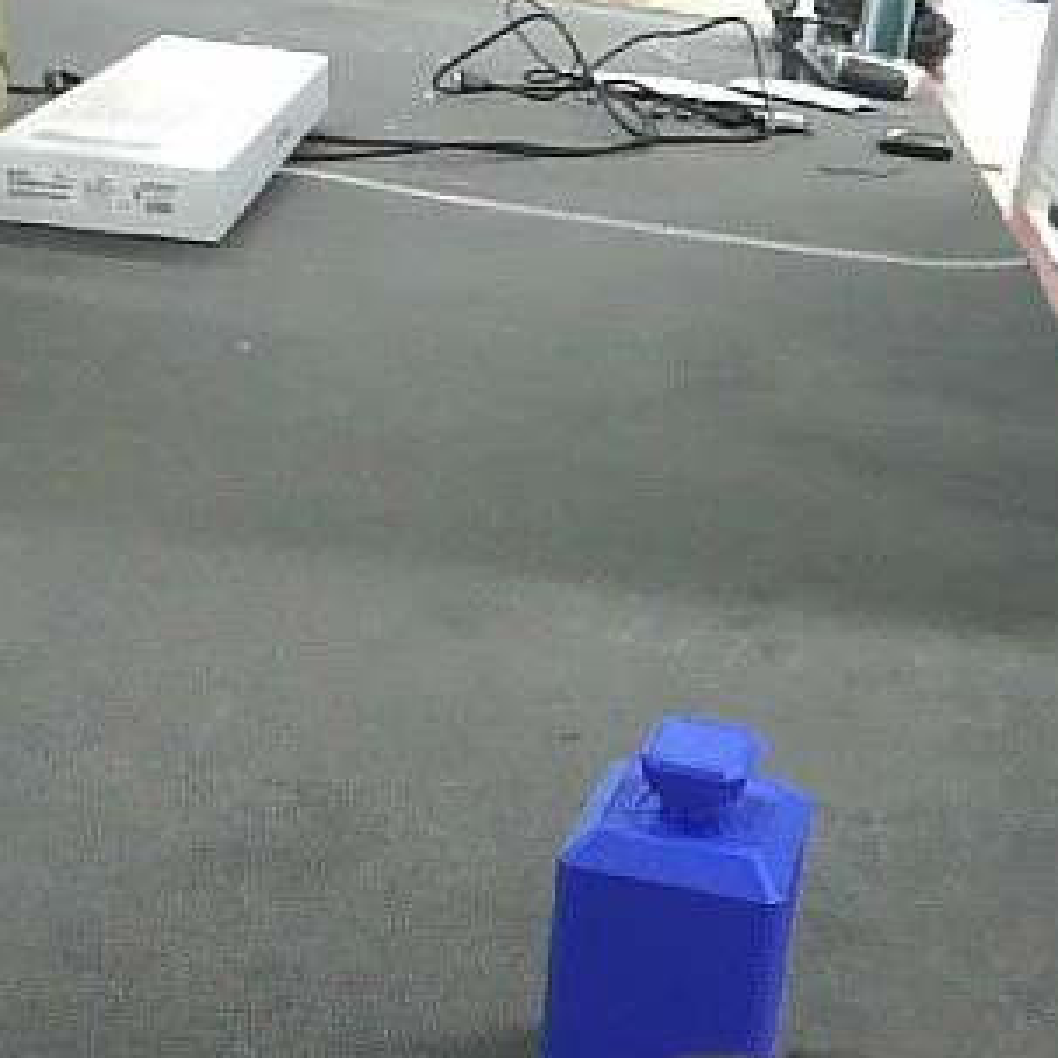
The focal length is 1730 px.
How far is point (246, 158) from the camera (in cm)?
111.0
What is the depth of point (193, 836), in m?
0.451
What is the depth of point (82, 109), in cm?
112.3
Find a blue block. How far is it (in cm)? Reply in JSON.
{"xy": [675, 965], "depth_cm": 33.5}
